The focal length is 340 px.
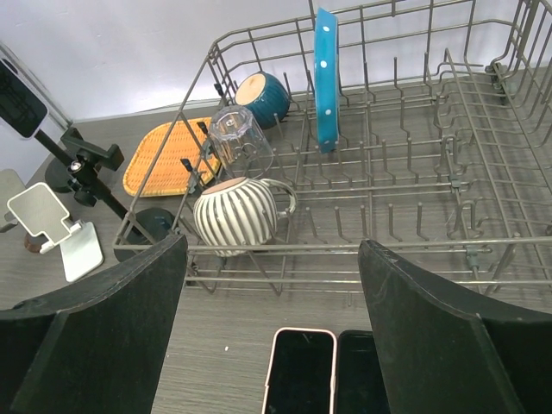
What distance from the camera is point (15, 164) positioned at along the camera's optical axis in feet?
2.642

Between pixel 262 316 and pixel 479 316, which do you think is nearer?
pixel 479 316

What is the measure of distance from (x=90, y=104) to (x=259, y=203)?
2.404 ft

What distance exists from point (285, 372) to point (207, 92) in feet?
2.113

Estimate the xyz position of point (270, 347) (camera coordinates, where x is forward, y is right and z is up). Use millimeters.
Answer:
(406, -8, -170)

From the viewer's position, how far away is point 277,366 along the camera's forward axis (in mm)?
381

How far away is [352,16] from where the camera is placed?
0.568m

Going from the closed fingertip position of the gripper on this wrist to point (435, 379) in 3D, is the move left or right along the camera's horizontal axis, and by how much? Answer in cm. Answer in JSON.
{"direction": "right", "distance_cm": 3.9}

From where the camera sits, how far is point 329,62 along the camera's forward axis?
39.5 centimetres

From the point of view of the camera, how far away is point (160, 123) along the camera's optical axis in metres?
0.765

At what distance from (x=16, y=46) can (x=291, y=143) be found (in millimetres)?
691

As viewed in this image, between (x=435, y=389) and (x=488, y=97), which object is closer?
(x=435, y=389)

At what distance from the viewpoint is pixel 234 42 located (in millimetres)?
626

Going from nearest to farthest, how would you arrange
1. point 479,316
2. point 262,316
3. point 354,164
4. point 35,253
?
point 479,316
point 262,316
point 354,164
point 35,253

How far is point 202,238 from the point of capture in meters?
0.406

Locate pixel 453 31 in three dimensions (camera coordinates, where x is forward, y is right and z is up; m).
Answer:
(0.563, 0.296, 0.295)

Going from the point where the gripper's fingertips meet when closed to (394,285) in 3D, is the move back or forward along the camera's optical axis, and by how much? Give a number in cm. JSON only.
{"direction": "back", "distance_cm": 4.5}

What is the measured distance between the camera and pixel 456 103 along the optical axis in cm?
53.5

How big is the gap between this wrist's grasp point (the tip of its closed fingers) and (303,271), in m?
0.276

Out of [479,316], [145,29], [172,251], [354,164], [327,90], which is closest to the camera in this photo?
[479,316]

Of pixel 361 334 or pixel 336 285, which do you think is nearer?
pixel 361 334

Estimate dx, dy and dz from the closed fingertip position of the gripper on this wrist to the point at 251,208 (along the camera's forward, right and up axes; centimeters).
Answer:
(22.9, -2.6, 1.6)

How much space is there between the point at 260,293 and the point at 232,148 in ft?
0.678

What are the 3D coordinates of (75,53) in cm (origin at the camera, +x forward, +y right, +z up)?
(75.8, -45.8, 34.9)

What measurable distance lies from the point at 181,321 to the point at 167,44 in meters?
0.564

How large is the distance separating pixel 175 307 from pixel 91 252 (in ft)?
1.677

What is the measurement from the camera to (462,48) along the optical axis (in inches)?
22.87
